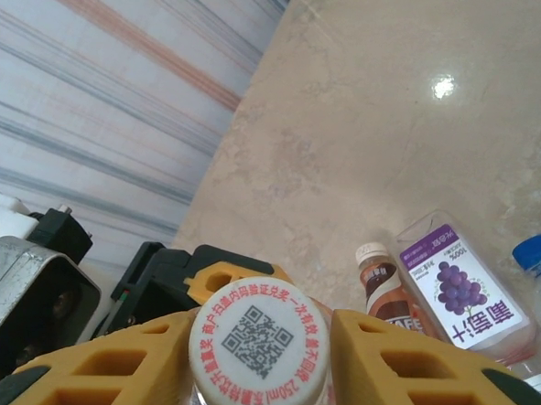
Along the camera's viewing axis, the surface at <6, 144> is 54.7 centimetres out.
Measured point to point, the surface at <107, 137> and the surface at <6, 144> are 15.0 centimetres apart.
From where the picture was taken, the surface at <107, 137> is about 63.0 centimetres away.
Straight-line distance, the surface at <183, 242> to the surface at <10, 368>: 56.2 centimetres.
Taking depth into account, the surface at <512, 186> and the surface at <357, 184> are 16.2 centimetres apart.
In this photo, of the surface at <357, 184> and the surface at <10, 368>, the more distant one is the surface at <357, 184>.
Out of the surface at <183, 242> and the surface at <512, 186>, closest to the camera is the surface at <512, 186>.
